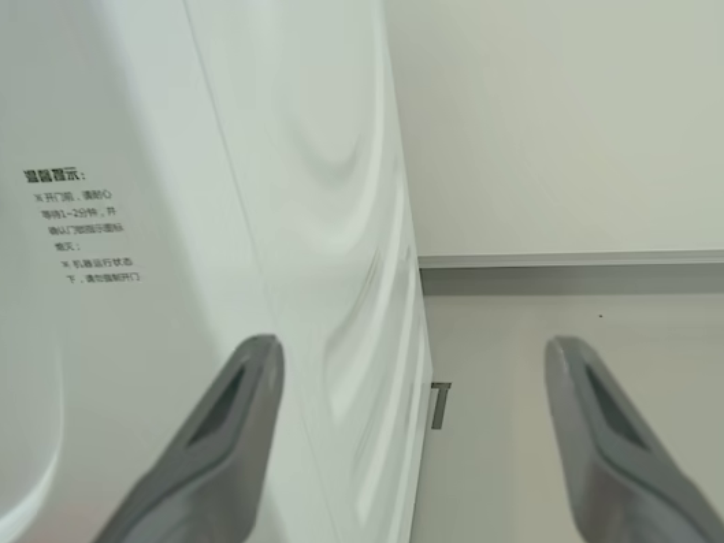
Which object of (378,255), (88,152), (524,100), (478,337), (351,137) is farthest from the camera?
(478,337)

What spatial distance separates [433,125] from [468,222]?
5.60 inches

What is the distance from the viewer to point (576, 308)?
906 millimetres

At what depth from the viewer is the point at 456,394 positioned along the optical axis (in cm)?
79.1

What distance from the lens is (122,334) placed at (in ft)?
0.85

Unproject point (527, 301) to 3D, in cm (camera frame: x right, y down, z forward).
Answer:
(23.4, 4.3, 93.5)

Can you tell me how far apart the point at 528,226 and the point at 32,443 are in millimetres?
680

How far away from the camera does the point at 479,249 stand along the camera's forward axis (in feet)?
2.98

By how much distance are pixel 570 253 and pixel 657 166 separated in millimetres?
158

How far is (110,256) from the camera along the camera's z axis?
0.787 ft

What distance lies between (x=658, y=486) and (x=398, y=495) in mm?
521

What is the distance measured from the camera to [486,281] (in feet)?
3.26

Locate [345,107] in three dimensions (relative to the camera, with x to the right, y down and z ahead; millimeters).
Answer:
(-10, -108, 447)

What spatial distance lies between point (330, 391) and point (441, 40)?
1.661ft

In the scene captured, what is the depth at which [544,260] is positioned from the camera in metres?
0.90

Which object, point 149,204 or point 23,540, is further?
point 23,540

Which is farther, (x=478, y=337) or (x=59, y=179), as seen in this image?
(x=478, y=337)

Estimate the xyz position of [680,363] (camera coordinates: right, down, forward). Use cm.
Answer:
(38.0, 10.9, 77.9)

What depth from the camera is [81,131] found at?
0.709ft

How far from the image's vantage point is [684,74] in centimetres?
72.5

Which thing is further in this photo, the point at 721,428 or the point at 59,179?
the point at 721,428

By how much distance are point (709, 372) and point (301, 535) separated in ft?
2.00

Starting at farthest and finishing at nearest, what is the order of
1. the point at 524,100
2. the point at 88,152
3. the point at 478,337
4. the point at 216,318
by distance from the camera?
the point at 478,337 > the point at 524,100 > the point at 216,318 > the point at 88,152
